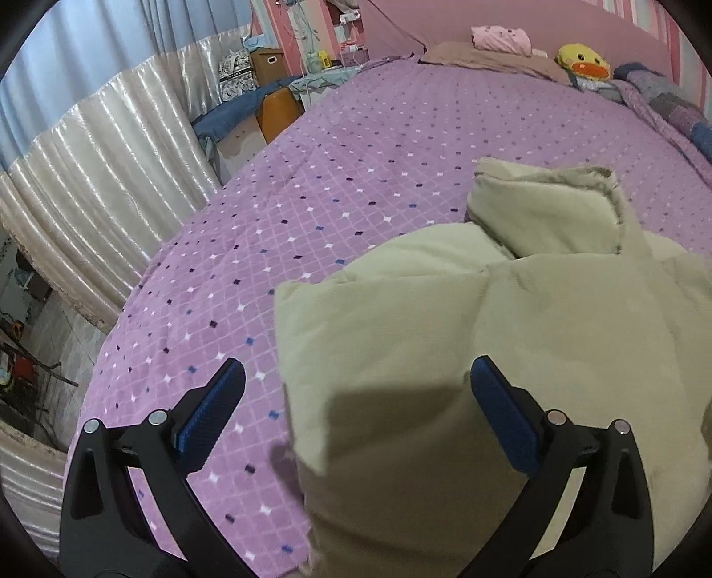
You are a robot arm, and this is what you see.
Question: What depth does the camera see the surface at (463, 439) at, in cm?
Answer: ~10.3 cm

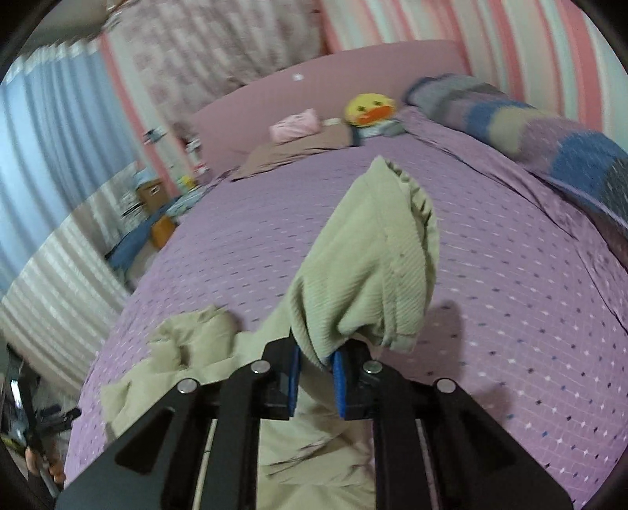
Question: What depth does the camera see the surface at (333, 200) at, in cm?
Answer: ~74.3 cm

